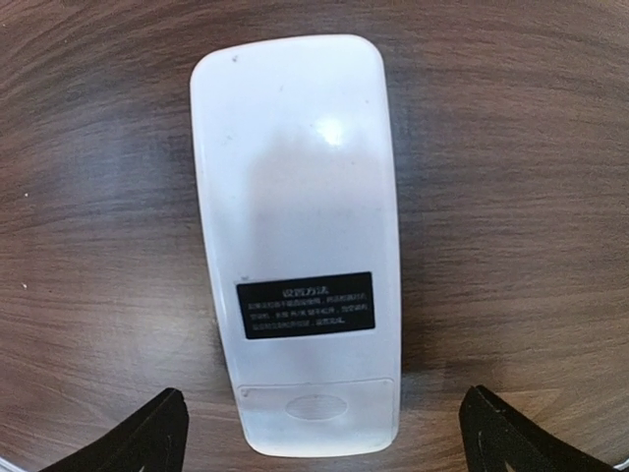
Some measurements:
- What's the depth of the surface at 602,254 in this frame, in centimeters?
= 10.1
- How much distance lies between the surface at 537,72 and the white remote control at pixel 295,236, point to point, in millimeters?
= 101
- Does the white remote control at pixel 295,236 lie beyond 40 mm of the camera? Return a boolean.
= True
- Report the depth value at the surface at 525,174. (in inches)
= 3.8
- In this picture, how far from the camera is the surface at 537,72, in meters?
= 0.091
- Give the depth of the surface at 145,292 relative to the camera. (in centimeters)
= 10.7
